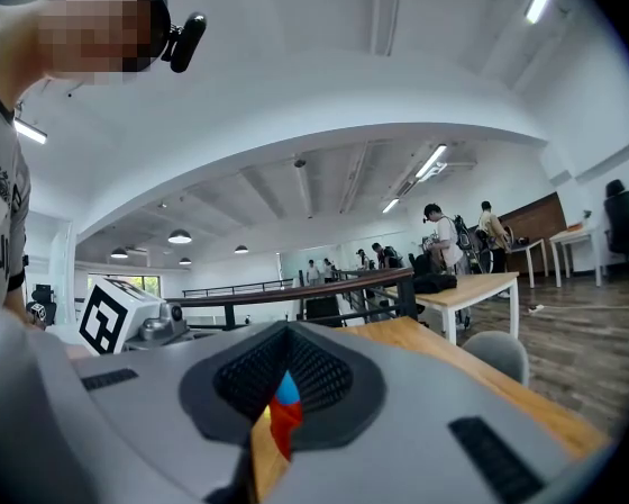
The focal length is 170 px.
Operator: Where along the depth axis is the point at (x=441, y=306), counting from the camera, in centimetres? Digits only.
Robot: 96.3
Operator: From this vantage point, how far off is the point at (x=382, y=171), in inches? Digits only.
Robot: 163.2
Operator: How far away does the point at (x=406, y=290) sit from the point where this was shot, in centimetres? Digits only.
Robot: 105.7
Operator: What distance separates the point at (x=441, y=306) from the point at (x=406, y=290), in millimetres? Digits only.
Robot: 260
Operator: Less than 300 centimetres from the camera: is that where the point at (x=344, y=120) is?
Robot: yes
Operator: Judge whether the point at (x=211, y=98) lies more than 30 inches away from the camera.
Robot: yes
